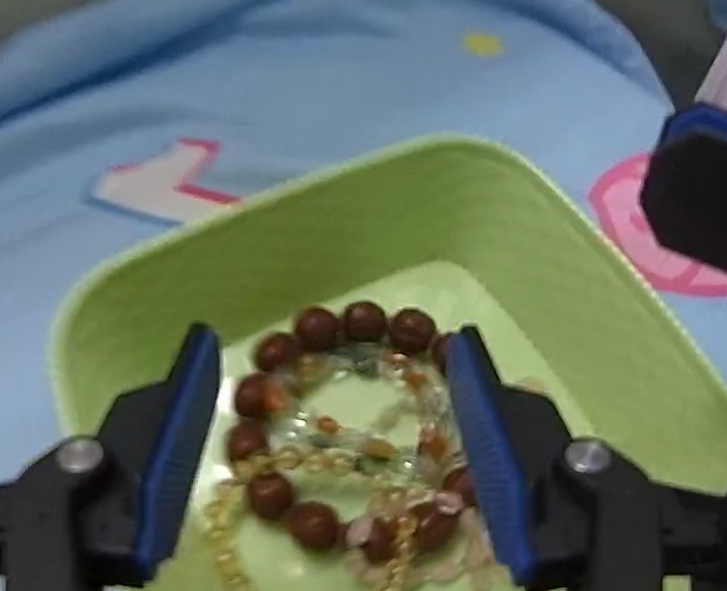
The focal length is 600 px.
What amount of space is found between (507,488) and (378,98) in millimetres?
251

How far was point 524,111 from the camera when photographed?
0.30 metres

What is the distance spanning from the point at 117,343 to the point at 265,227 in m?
0.06

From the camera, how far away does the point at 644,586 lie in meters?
0.06

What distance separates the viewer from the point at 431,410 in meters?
0.20

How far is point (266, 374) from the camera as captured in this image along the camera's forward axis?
193mm

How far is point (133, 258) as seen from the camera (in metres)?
0.17

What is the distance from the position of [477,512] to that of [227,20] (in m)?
0.27

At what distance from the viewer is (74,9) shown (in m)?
0.27

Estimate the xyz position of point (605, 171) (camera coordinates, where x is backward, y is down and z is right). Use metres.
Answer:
(-0.279, -0.059, 0.123)

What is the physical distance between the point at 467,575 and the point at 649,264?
0.516 ft

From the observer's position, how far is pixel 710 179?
0.08 metres

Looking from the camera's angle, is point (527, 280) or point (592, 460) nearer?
point (592, 460)

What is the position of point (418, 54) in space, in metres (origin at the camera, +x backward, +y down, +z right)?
(-0.315, -0.134, 0.032)

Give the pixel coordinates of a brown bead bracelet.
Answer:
(313,325)

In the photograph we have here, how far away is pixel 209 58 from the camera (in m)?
0.29

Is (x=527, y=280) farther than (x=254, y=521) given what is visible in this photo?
Yes

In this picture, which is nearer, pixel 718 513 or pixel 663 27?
pixel 718 513
